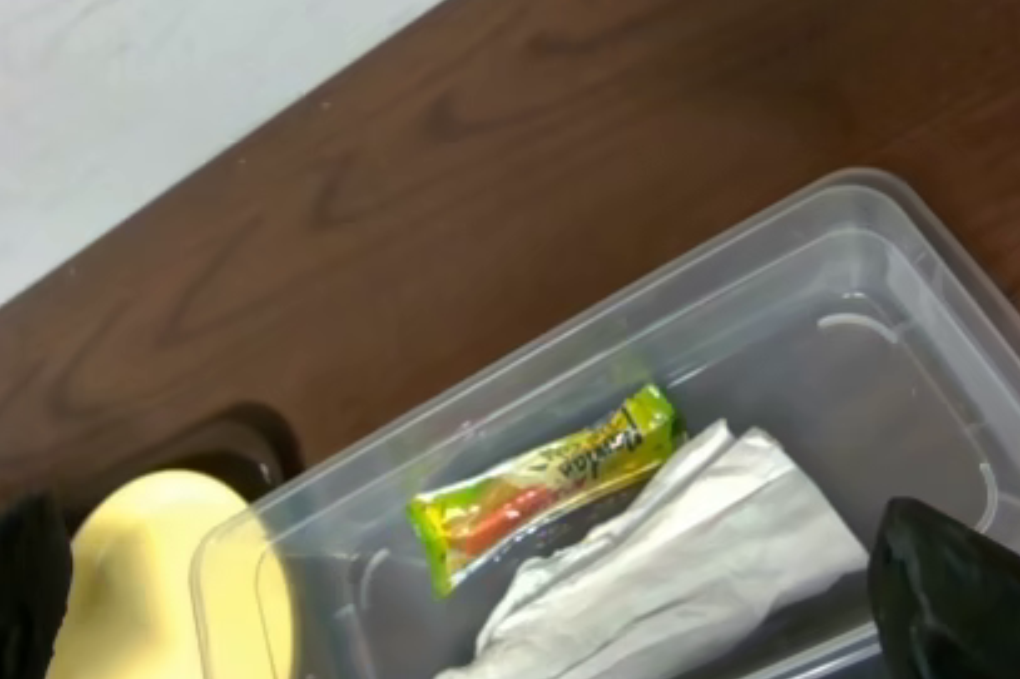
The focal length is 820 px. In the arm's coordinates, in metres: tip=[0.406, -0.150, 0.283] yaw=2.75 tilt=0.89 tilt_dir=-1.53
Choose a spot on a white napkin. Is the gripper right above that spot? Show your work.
White napkin: pixel (730, 544)
Spot straight below the gripper: (773, 570)
Error right in the picture ~ -0.015 m
Error up in the picture ~ 0.010 m
Picture right, in the arm's axes = (cos(yaw), sin(yaw)) = (cos(2.75), sin(2.75)) = (-0.924, 0.382)
Picture up, in the arm's axes = (-sin(yaw), cos(yaw)) = (-0.382, -0.924)
Move = error right * picture right + error up * picture up = -0.015 * (-0.924, 0.382) + 0.010 * (-0.382, -0.924) = (0.010, -0.015) m
New position = tip + move = (0.406, -0.150) + (0.010, -0.015) = (0.416, -0.165) m
Distance to move = sqrt(0.010**2 + (-0.015)**2) = 0.018 m
Lined up (within 0.02 m)? 0.018 < 0.02, so yes
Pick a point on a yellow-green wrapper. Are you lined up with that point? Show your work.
Yellow-green wrapper: pixel (484, 509)
Spot straight below the gripper: (773, 570)
Error right in the picture ~ -0.118 m
Error up in the picture ~ 0.025 m
Picture right, in the arm's axes = (cos(yaw), sin(yaw)) = (cos(2.75), sin(2.75)) = (-0.924, 0.382)
Picture up, in the arm's axes = (-sin(yaw), cos(yaw)) = (-0.382, -0.924)
Move = error right * picture right + error up * picture up = -0.118 * (-0.924, 0.382) + 0.025 * (-0.382, -0.924) = (0.099, -0.068) m
New position = tip + move = (0.406, -0.150) + (0.099, -0.068) = (0.505, -0.218) m
Distance to move = sqrt(0.099**2 + (-0.068)**2) = 0.120 m
Lined up (within 0.02 m)? 0.120 >= 0.02, so no
